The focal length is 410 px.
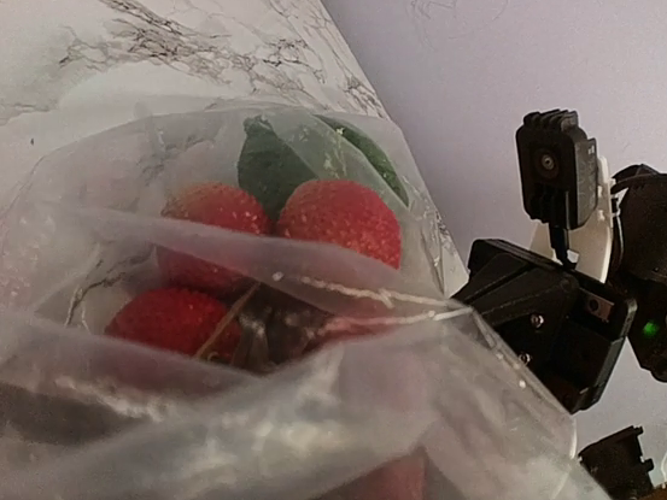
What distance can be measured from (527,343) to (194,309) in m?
0.16

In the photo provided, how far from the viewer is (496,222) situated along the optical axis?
0.54m

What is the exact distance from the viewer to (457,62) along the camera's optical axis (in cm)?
51.7

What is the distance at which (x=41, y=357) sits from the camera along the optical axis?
7.7cm

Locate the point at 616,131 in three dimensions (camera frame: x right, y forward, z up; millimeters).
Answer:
(386, 449, 167)

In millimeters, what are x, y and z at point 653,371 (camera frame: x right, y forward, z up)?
(227, 217, -84)

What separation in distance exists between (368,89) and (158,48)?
368 mm

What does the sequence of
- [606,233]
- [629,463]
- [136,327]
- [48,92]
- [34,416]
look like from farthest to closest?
[629,463]
[606,233]
[48,92]
[136,327]
[34,416]

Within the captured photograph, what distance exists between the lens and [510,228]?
53.6 cm

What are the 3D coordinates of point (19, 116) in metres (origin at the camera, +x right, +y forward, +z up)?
(-0.101, 0.100, 0.044)

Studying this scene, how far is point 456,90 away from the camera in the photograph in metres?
0.53

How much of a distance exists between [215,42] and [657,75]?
56.4cm

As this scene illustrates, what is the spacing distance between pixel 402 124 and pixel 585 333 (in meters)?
0.46

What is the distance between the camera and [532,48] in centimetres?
47.2

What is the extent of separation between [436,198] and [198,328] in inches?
20.44

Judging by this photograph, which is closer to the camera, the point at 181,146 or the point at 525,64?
the point at 181,146

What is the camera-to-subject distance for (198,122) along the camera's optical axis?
17.4cm

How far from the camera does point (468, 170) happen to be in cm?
54.5

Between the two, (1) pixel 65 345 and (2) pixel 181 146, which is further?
(2) pixel 181 146

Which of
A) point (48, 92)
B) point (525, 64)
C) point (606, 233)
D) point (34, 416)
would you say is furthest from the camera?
point (525, 64)

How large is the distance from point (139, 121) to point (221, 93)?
0.07 metres

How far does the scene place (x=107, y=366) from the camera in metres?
0.08

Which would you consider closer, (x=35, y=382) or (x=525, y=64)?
(x=35, y=382)
